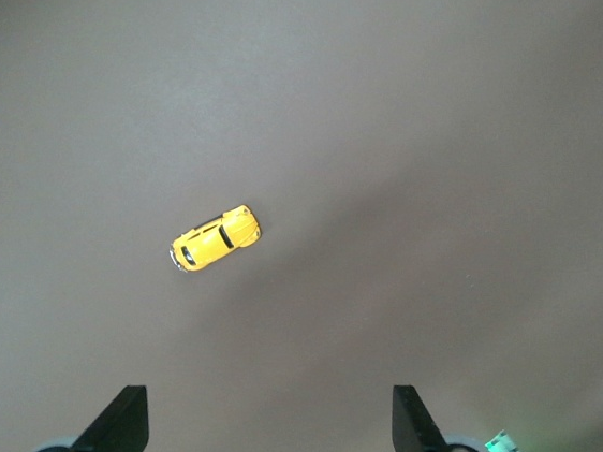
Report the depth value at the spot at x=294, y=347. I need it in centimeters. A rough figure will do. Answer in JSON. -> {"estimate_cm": 56}
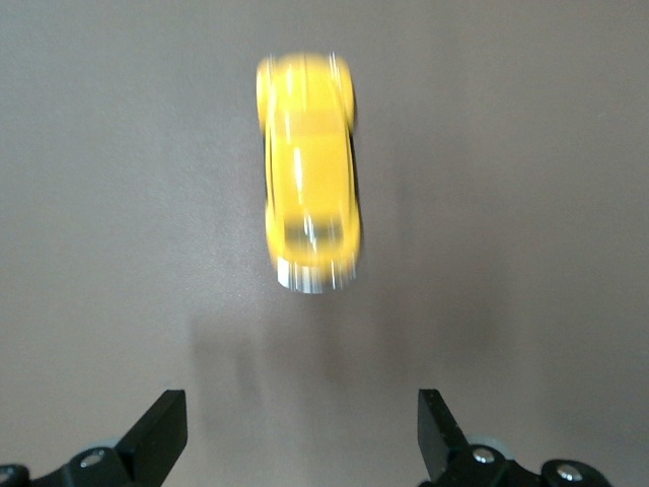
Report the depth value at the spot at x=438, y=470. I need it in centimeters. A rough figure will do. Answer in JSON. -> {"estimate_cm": 12}
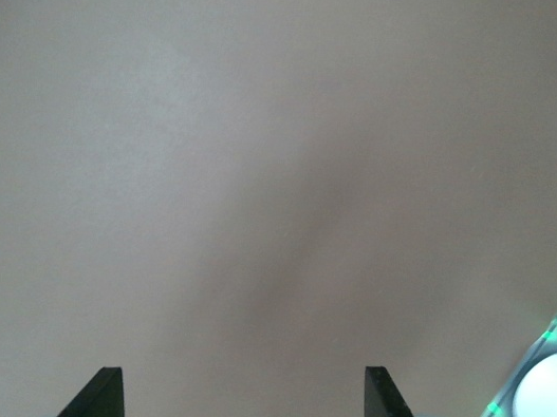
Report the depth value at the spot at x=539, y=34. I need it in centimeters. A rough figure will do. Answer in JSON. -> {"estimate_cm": 53}
